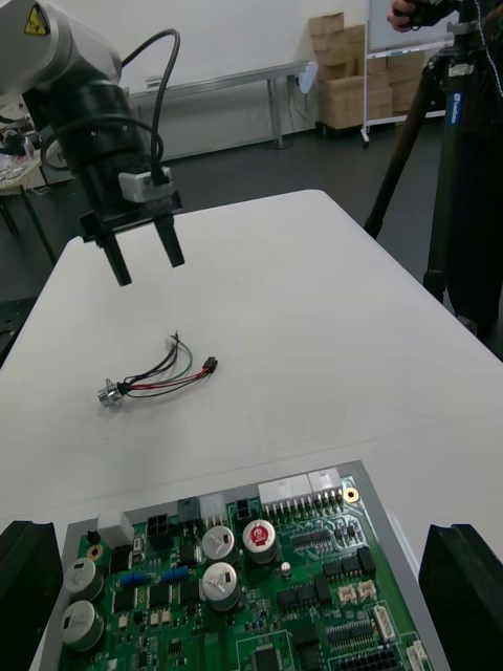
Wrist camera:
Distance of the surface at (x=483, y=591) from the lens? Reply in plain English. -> From the lens, the surface at (x=483, y=591) is about 7.7 centimeters away.
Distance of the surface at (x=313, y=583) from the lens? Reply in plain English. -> From the lens, the surface at (x=313, y=583) is about 21.4 centimeters away.
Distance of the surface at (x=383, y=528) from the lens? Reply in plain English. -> From the lens, the surface at (x=383, y=528) is about 23.2 centimeters away.
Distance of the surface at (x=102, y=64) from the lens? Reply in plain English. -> From the lens, the surface at (x=102, y=64) is about 42.3 centimeters away.
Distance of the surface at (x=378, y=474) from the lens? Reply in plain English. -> From the lens, the surface at (x=378, y=474) is about 41.5 centimeters away.
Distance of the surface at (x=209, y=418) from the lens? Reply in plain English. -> From the lens, the surface at (x=209, y=418) is about 51.6 centimeters away.
